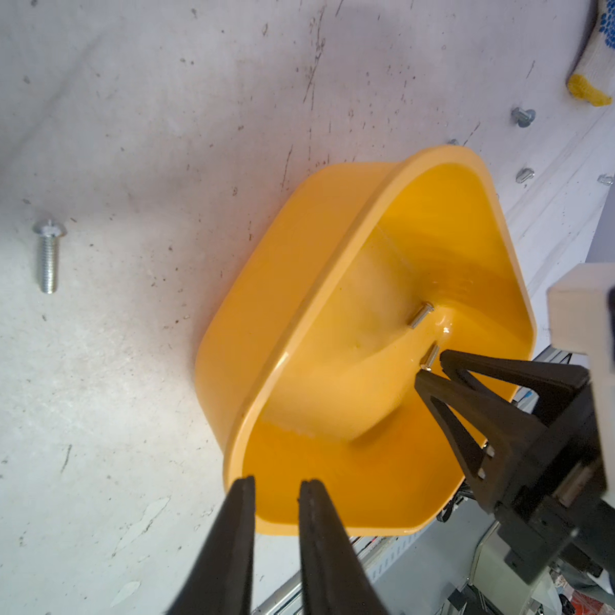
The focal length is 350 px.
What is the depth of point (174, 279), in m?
0.150
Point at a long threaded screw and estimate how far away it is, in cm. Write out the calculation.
Location: (49, 229)
Edge pixels: (48, 219), (56, 288)
Size in the image = √((56 − 48)² + (288 − 219)²) = 69 px
Real size ≈ 2.2 cm
Distance from the camera = focal length × real size / size in the image = 350 × 2.2 / 69 = 11.2 cm
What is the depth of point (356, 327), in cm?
23.3
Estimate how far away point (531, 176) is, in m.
0.295
